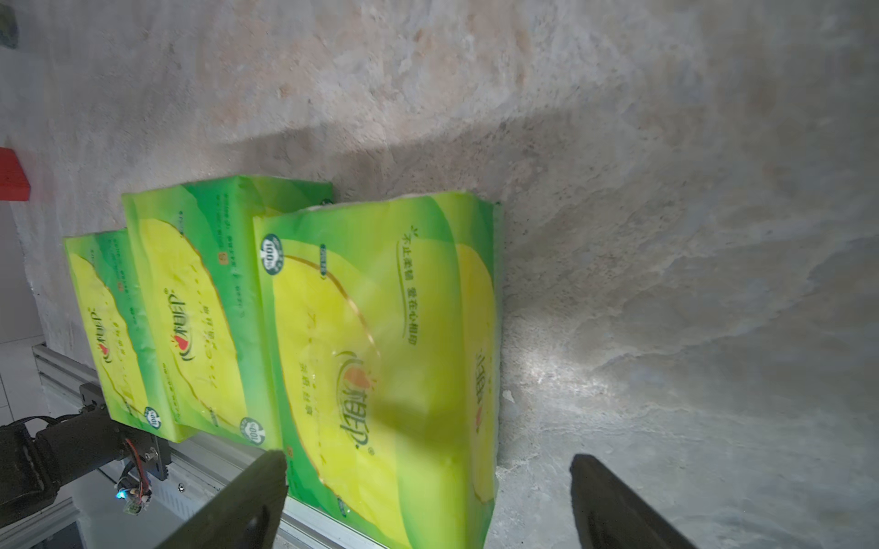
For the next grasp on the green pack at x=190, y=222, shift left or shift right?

left

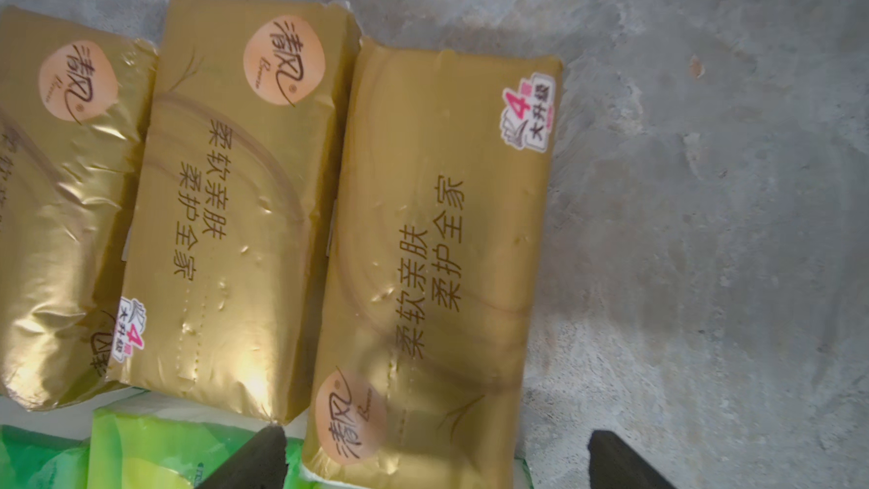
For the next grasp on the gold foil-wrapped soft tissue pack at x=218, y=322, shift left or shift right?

left

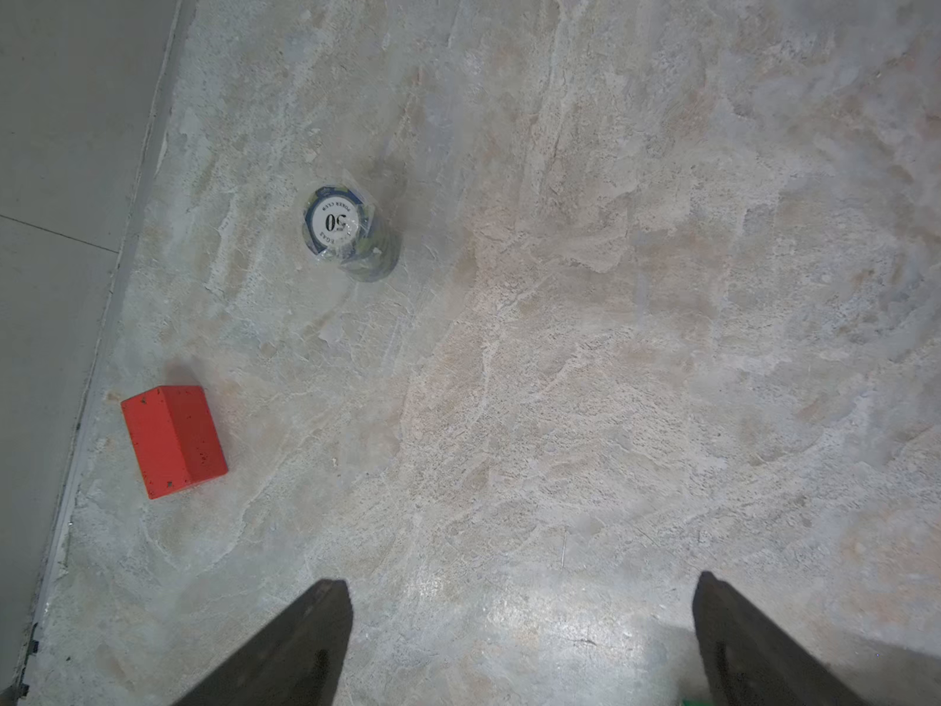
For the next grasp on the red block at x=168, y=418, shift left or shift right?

left

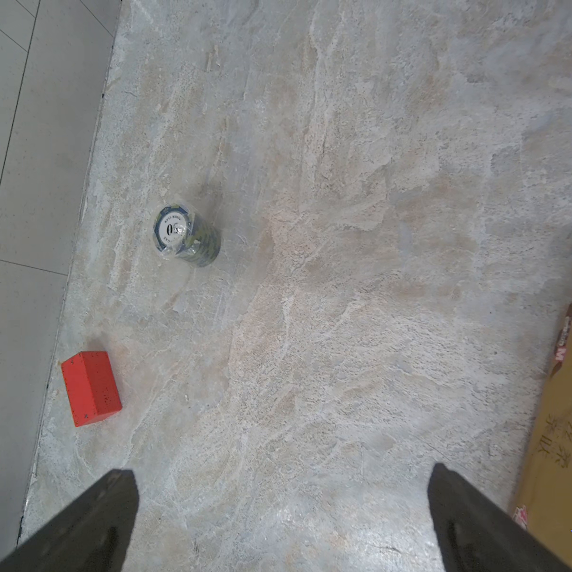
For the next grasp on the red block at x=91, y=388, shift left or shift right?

left

